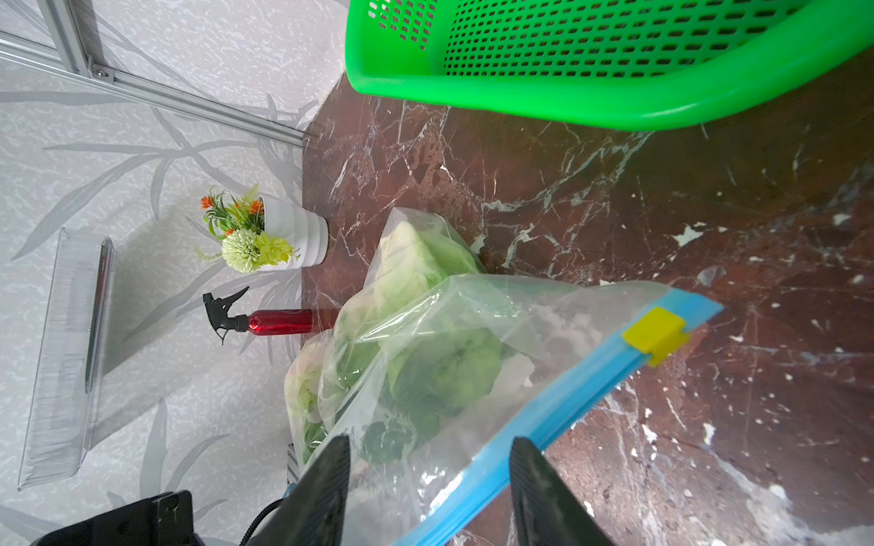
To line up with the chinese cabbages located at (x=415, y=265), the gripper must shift left.
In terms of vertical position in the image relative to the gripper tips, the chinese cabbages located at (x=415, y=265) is further up.
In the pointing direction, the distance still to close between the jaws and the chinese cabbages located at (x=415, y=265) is 0.170m.
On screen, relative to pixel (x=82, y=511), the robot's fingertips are higher.
